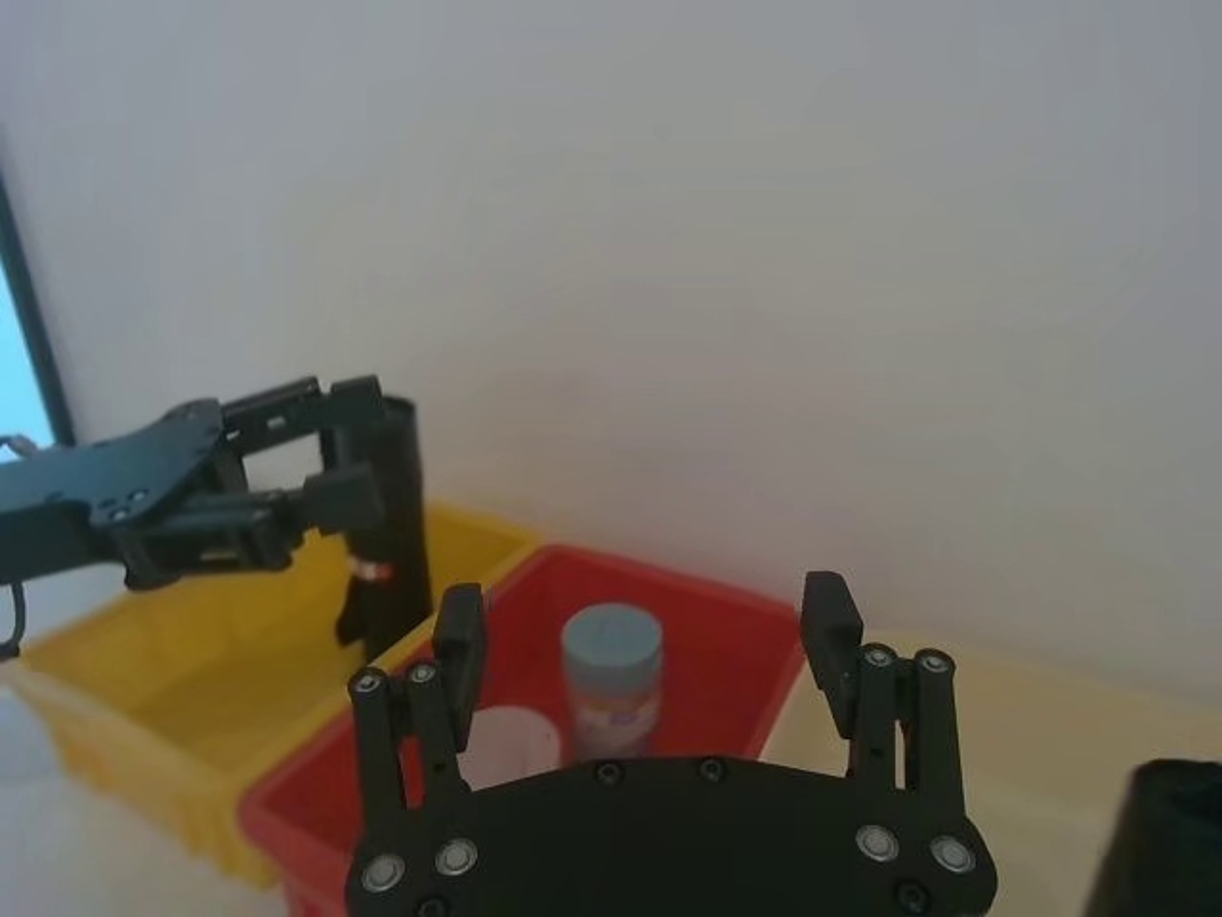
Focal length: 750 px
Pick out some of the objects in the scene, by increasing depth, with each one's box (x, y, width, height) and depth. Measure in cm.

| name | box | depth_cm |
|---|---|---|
| black object | [346, 573, 651, 344] | 9.1 |
| black object | [0, 376, 424, 214] | 21.9 |
| white round container | [458, 707, 103, 84] | 30.2 |
| jar with gray lid | [561, 604, 102, 154] | 35.7 |
| red plastic bin | [241, 546, 563, 371] | 42.7 |
| yellow plastic bin | [0, 506, 538, 379] | 43.3 |
| black object | [321, 397, 111, 264] | 43.8 |
| black object | [0, 176, 74, 269] | 70.7 |

